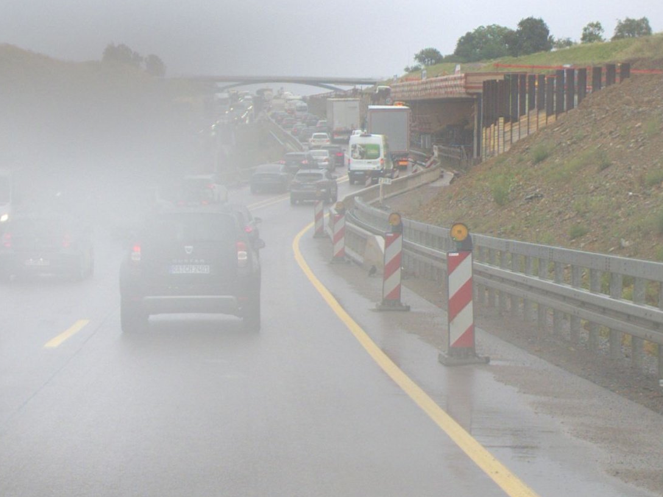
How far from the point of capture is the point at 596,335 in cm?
2623

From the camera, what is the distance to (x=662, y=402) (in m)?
18.3

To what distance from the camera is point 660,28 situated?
2194cm

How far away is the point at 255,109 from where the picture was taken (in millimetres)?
25909

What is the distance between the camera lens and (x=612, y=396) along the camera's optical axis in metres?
18.7

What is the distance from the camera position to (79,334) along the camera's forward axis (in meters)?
26.0

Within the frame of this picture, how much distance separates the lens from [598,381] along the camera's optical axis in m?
21.9

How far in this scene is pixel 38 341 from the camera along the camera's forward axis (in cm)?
2557

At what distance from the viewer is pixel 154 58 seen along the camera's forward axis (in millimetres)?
25805

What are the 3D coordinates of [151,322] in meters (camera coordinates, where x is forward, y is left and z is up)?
(25.80, 2.23, -0.91)
